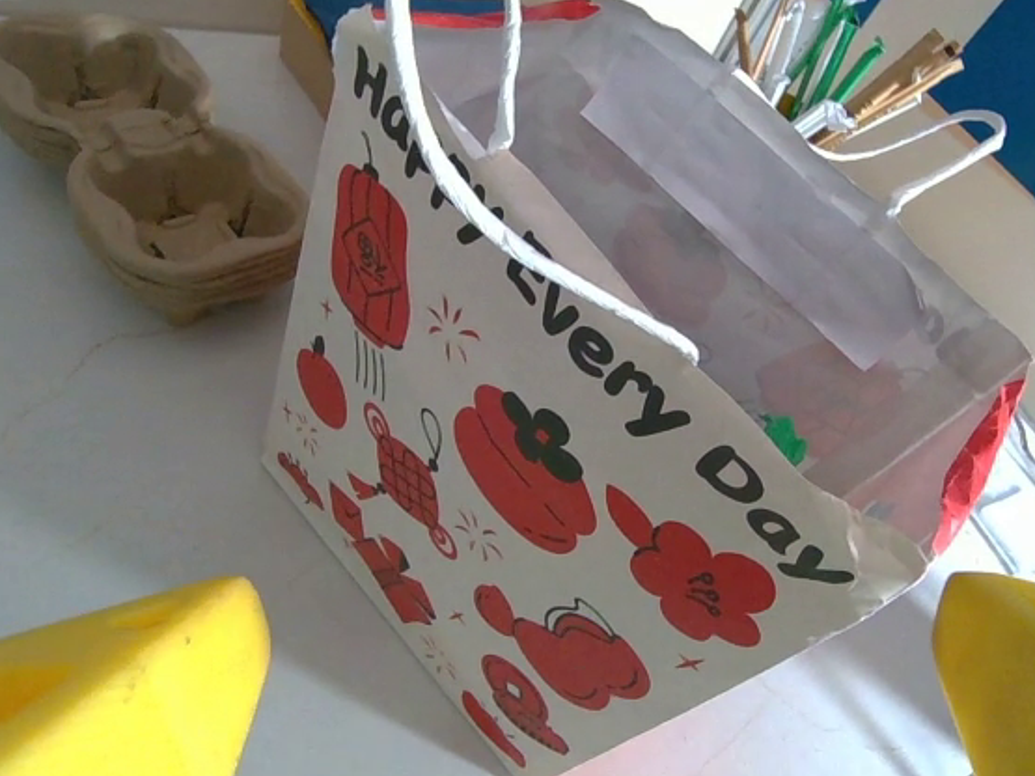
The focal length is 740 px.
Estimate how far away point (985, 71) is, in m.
0.719
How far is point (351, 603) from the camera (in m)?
0.355
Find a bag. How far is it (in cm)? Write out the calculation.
Pixel: (592, 545)
Edges: (336, 47), (829, 634)
Apparent span = sqrt((829 - 336)^2 + (634 - 47)^2) = 767 px
Actual span ≈ 20.3 cm
Depth = focal length * actual span / apparent span = 740 * 20.3 / 767 = 19.6 cm
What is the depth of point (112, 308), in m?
0.401
